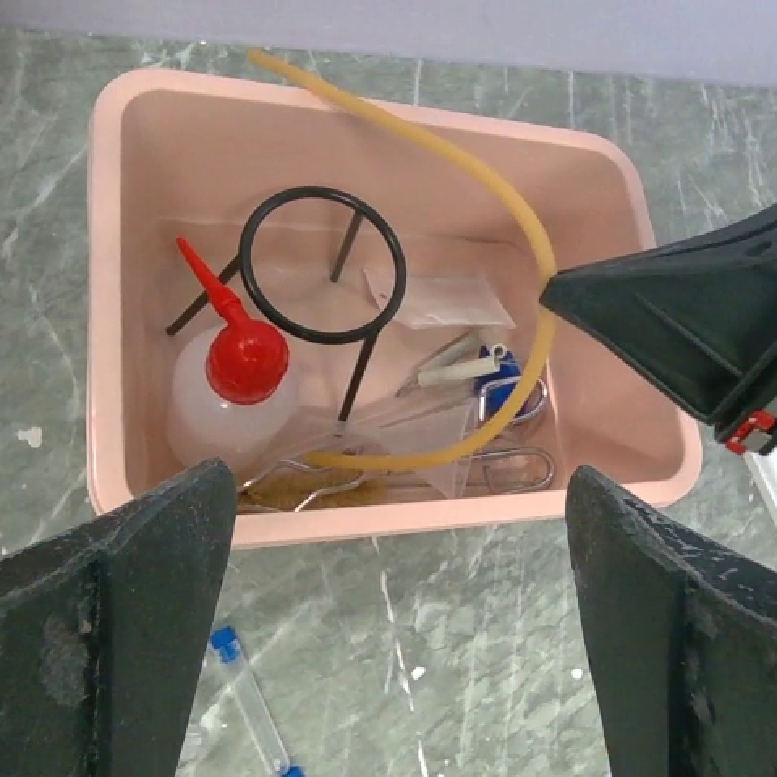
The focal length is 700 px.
Q: Between the red-capped squeeze bottle at (x=235, y=387) and the tube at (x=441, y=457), which would max() with key set to pixel x return, the red-capped squeeze bottle at (x=235, y=387) or the tube? Answer in JSON.
A: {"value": "the tube"}
Q: If the tube were turned to face the red-capped squeeze bottle at (x=235, y=387), would it be facing to the right or left in the photo? Answer in JSON.
A: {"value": "left"}
